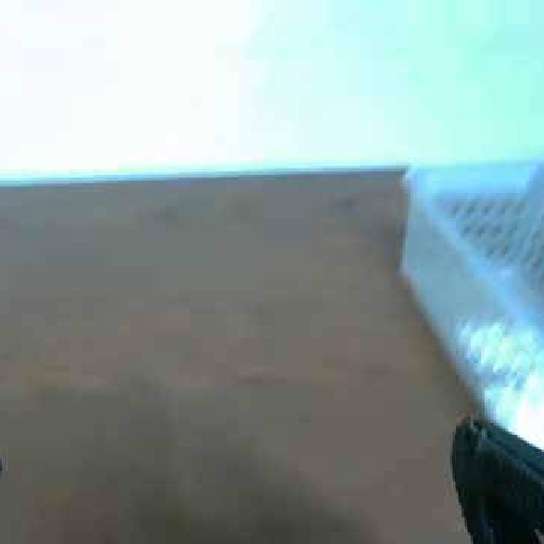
### How far left or right should I steer the arm to line up with the white basket at (519, 272)? I need it in cm. Format: JSON Use signs: + is right.
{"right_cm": 26.0}

### Along the line the hand is pointing, how far ahead of the fingertips does the white basket at (519, 272) lie? I need it in cm. Format: JSON
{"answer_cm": 30.9}

